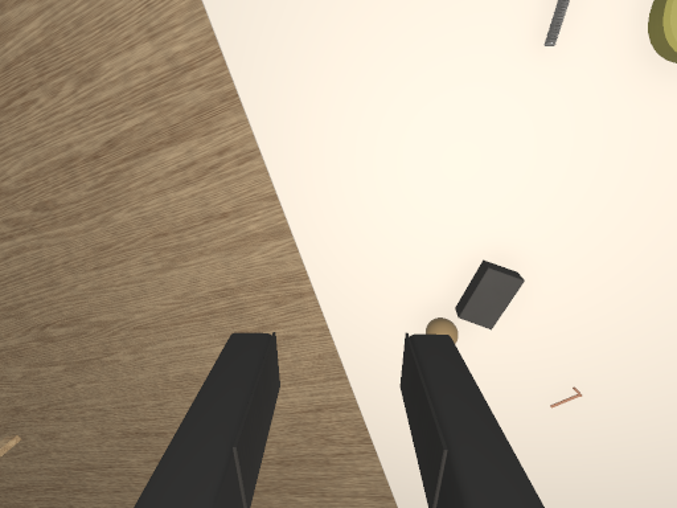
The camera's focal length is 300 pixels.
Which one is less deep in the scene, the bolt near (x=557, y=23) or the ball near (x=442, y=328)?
Pretty sure it's the bolt.
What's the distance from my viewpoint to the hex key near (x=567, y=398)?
The camera is 43.5 centimeters from the hex key near (x=567, y=398).
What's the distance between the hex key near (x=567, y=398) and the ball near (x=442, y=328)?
Estimated: 23.6 centimeters.
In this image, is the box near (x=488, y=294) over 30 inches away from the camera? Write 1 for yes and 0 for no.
0
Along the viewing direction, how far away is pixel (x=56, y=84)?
Close to 111.0 centimeters.
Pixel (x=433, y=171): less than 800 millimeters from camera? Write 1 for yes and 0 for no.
1
